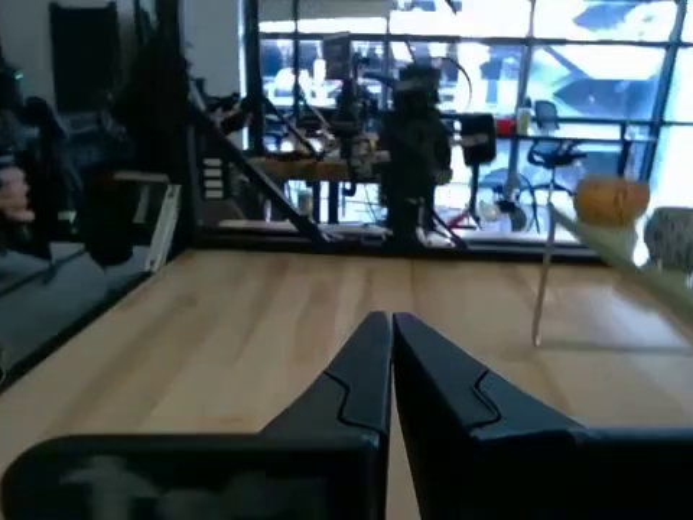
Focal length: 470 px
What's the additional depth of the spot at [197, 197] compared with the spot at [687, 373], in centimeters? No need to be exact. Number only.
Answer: 31
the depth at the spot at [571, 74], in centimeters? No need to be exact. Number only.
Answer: 350
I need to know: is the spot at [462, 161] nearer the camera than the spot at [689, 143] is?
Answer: yes
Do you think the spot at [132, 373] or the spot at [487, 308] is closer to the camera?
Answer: spot at [132, 373]
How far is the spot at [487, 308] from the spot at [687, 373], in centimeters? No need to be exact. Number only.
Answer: 22
